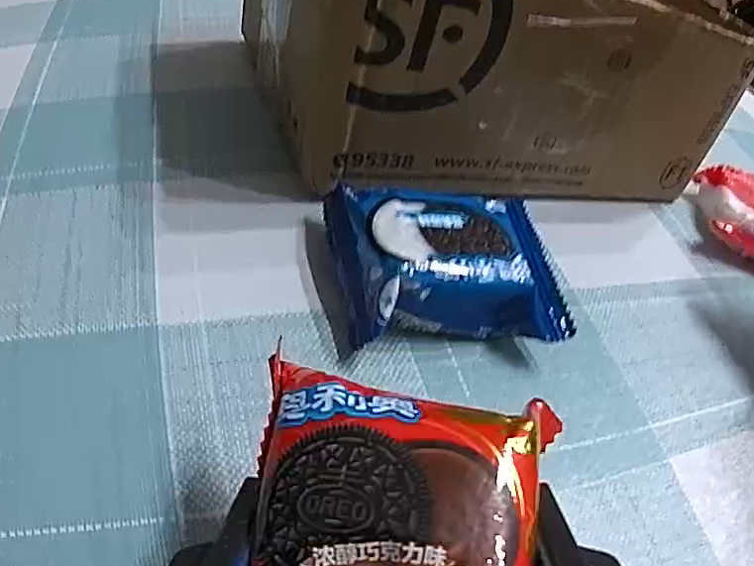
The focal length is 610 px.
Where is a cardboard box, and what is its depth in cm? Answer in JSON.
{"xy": [513, 54], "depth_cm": 19.8}
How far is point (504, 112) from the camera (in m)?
0.22
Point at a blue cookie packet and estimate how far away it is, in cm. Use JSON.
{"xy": [420, 260], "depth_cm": 18.1}
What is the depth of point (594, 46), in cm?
20.2
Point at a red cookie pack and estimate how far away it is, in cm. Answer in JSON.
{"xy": [392, 528], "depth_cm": 9.5}
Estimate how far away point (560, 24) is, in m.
0.19
